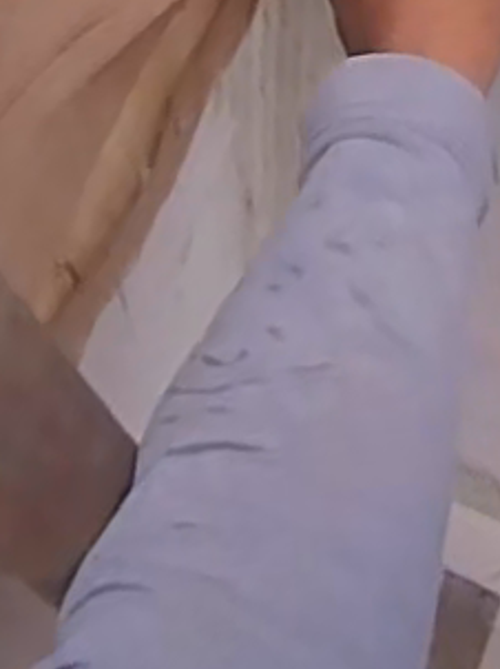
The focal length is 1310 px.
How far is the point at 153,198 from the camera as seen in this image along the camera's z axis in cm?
59.2

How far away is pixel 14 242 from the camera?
47.8 centimetres

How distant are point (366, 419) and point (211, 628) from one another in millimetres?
73

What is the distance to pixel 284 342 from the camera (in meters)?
0.400

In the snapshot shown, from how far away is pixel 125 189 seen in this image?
56.2 centimetres

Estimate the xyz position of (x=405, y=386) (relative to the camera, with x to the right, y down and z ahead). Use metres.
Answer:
(0.046, 0.015, 0.390)

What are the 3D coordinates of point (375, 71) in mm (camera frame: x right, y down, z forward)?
(43, -89, 438)

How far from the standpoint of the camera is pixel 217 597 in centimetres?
35.6

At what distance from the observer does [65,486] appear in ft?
1.151

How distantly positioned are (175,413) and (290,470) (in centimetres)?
4.3

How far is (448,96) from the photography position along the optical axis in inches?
16.85

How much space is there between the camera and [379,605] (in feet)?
1.225

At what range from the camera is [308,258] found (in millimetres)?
411

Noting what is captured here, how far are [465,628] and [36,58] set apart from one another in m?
1.877

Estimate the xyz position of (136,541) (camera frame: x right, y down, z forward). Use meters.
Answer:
(-0.032, 0.056, 0.373)
